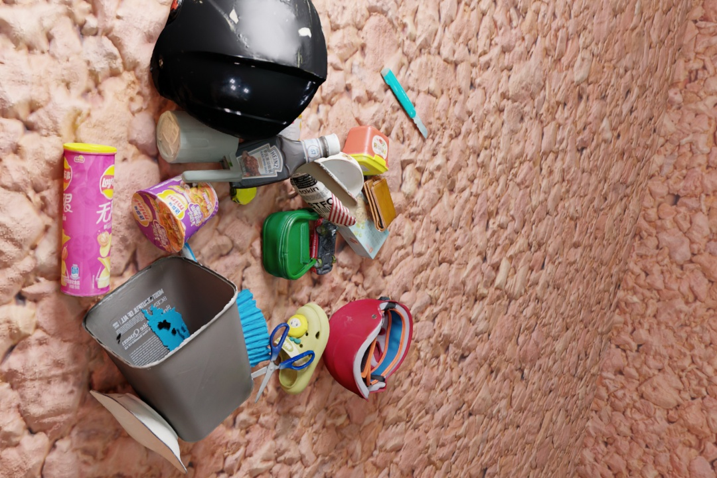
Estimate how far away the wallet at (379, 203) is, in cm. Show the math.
Edge pixels: (371, 176), (387, 227)
Real span: about 11.2 cm
Apparent span = sqrt((387 - 371)^2 + (227 - 176)^2) = 53 px
Focal length: about 610 px
Distance from the camera = focal length * real span / apparent span = 610 * 11.2 / 53 = 128.9 cm
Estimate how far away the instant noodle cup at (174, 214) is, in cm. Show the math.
Edge pixels: (209, 183), (151, 243)
Real span: about 12.9 cm
Apparent span = sqrt((209 - 151)^2 + (243 - 183)^2) = 83 px
Distance from the camera = focal length * real span / apparent span = 610 * 12.9 / 83 = 94.8 cm
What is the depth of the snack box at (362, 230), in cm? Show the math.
Edge pixels: (362, 191), (372, 259)
Real span: about 14.4 cm
Apparent span = sqrt((372 - 362)^2 + (259 - 191)^2) = 69 px
Distance from the camera = focal length * real span / apparent span = 610 * 14.4 / 69 = 127.3 cm
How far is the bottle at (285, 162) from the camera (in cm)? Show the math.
Edge pixels: (239, 167), (339, 143)
Real span: about 17.4 cm
Apparent span = sqrt((339 - 239)^2 + (167 - 143)^2) = 103 px
Distance from the camera = focal length * real span / apparent span = 610 * 17.4 / 103 = 103.0 cm
